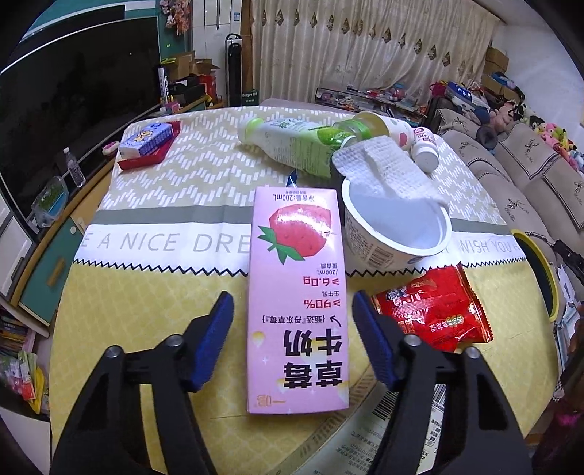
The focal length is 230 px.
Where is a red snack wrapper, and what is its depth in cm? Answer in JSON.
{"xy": [434, 311], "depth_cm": 13.4}
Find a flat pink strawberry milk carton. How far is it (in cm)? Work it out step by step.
Location: (296, 292)
Opposite edges: (248, 301), (347, 299)
Span in pixels = √((347 - 248)² + (301 - 299)²) = 99 px
True span ≈ 4.7 cm
Distance from the camera = focal length · true span / span in pixels = 230 · 4.7 / 99 = 10.9 cm
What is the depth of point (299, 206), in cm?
12.2
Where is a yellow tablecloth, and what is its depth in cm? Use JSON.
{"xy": [146, 329], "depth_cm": 12.7}
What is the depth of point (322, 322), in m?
0.097
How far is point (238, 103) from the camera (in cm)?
199.1
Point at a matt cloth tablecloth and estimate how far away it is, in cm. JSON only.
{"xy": [153, 300], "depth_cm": 14.2}
